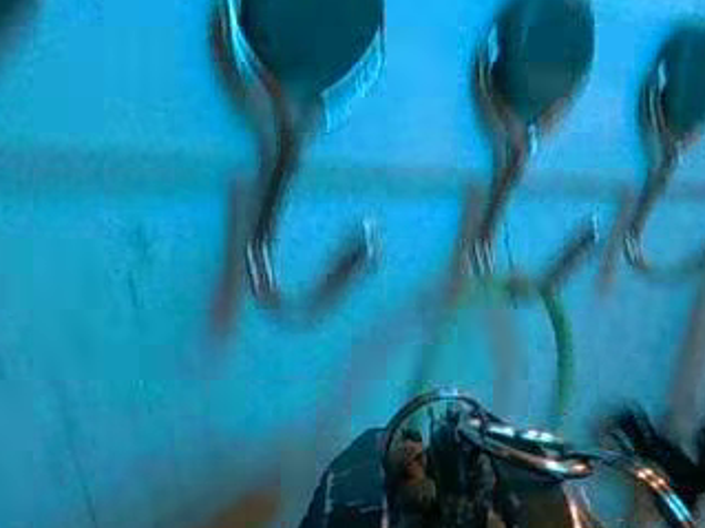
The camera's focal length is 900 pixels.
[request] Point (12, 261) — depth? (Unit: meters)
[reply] 0.086 m
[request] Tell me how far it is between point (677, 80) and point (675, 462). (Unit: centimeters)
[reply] 7.9 cm
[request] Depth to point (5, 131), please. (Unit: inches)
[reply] 3.2 in
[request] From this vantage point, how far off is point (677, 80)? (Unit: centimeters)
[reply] 15.4 cm
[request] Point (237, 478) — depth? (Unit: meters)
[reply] 0.112 m
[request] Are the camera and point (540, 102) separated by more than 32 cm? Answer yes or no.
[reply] no
